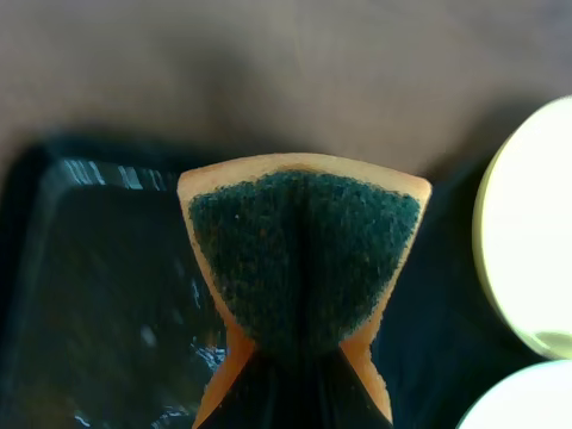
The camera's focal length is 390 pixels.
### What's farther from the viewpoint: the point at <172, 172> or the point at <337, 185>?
point at <172, 172>

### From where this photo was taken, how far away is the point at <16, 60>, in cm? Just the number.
21.2

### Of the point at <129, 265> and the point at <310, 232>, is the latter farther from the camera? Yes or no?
No

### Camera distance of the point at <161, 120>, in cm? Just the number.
22.7

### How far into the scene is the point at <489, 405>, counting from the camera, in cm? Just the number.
23.9

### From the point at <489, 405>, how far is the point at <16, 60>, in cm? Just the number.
34.4

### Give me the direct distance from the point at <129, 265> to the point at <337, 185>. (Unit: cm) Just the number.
16.1

